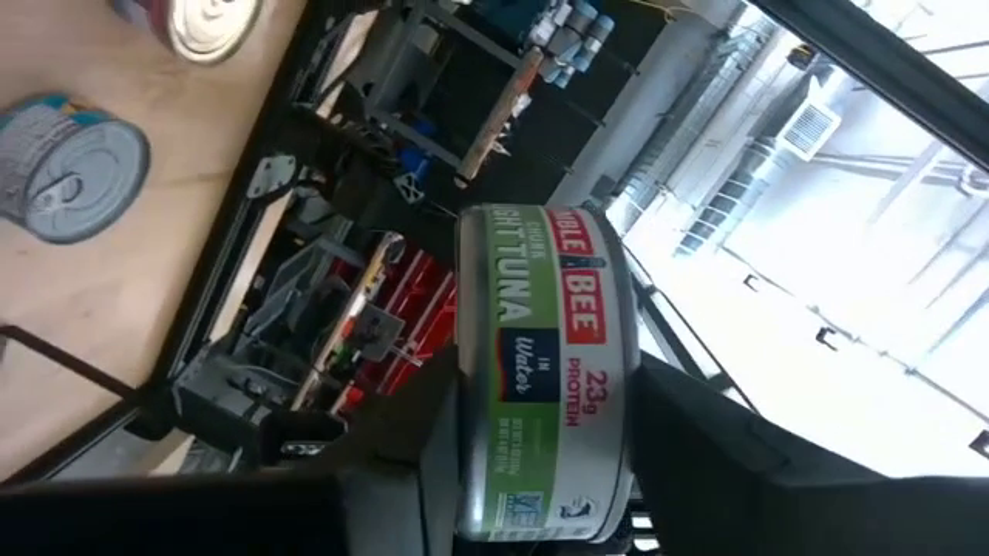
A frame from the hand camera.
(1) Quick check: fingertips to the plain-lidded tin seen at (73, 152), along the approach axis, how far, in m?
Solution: 0.187 m
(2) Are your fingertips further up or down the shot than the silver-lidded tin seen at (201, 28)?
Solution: down
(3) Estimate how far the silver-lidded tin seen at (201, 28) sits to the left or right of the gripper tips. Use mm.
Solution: left by 187 mm
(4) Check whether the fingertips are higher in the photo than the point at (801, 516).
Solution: yes
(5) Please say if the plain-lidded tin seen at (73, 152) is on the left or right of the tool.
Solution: left
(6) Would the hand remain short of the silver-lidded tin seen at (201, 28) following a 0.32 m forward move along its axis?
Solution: no
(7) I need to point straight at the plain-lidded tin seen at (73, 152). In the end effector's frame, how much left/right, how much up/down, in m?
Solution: left by 0.248 m / up by 0.027 m
